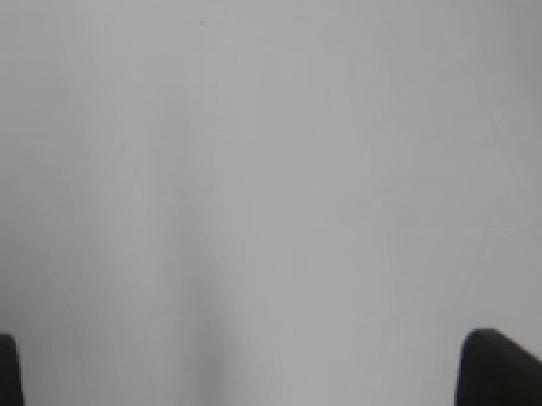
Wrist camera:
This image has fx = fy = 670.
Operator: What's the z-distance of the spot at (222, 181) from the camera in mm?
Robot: 356mm
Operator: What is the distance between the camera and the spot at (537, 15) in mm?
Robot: 411mm
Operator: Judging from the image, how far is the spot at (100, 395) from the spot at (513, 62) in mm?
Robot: 291mm
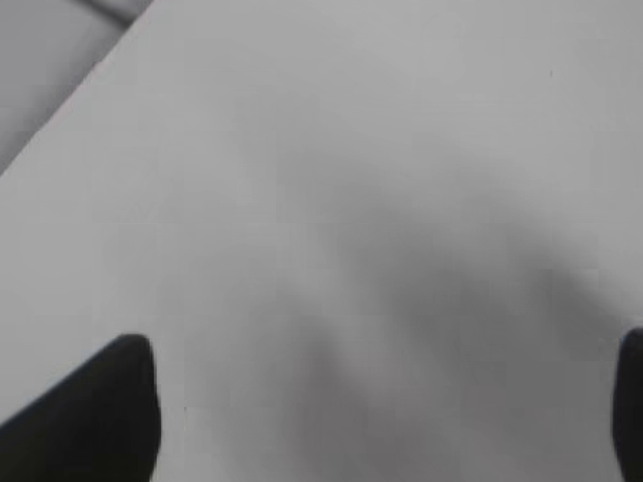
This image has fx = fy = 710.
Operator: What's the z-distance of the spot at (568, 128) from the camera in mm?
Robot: 221mm
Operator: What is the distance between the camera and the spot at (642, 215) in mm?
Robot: 204mm
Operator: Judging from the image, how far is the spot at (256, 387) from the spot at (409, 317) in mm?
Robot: 64mm
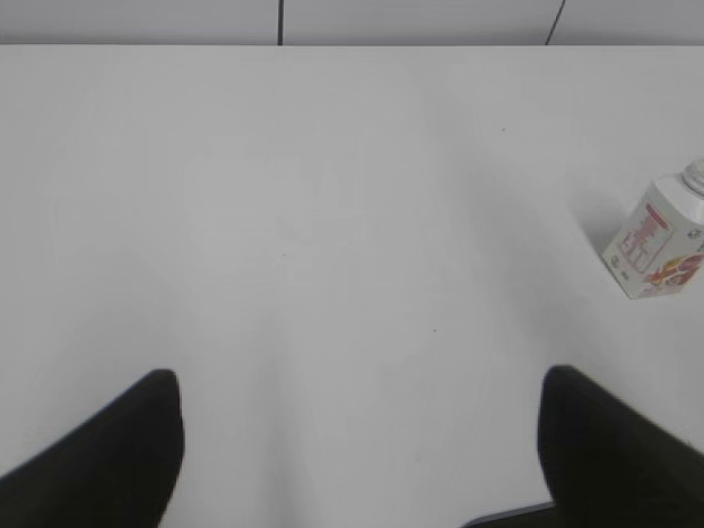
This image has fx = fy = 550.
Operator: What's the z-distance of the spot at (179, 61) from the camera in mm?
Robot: 638mm
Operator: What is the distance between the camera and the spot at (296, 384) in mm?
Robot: 394mm
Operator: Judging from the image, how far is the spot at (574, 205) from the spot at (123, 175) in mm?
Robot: 431mm
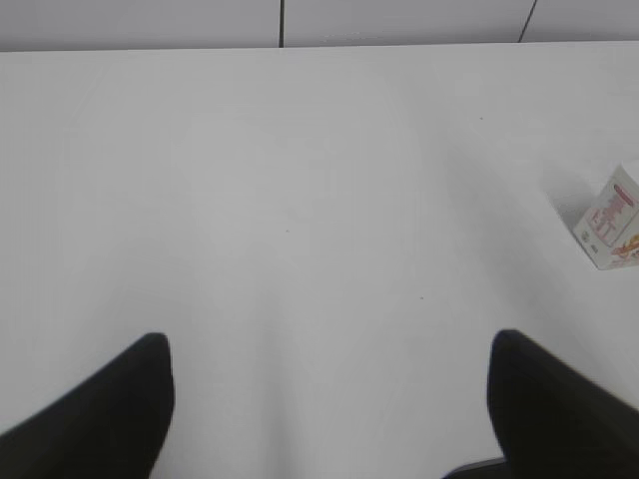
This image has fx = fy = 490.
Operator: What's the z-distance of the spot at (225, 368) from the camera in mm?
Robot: 376mm
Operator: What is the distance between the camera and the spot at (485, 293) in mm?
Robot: 438mm
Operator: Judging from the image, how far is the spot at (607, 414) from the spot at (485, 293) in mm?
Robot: 373mm
